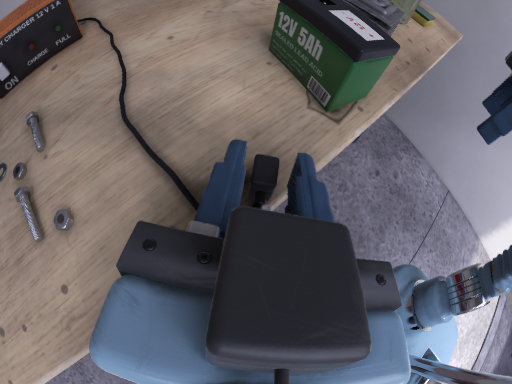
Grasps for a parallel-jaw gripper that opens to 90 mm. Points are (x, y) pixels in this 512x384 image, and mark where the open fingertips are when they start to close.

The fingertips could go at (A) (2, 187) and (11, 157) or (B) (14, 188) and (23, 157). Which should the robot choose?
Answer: B

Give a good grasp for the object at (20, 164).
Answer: [[13, 189], [30, 155]]

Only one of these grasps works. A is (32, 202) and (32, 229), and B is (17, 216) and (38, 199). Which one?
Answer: B

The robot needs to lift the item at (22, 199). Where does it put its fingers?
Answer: [[22, 223], [42, 206]]

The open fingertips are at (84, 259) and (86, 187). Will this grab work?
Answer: No

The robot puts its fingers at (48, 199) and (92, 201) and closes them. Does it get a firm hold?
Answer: No

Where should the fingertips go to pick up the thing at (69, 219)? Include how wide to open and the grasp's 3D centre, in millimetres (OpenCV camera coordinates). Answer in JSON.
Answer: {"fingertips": [[58, 243], [73, 199]], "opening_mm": 40, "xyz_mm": [-164, 25, 156]}

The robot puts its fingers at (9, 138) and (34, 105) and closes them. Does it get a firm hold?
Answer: No

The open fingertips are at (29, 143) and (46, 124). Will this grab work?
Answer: Yes

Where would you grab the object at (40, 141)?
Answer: [[28, 141], [47, 125]]

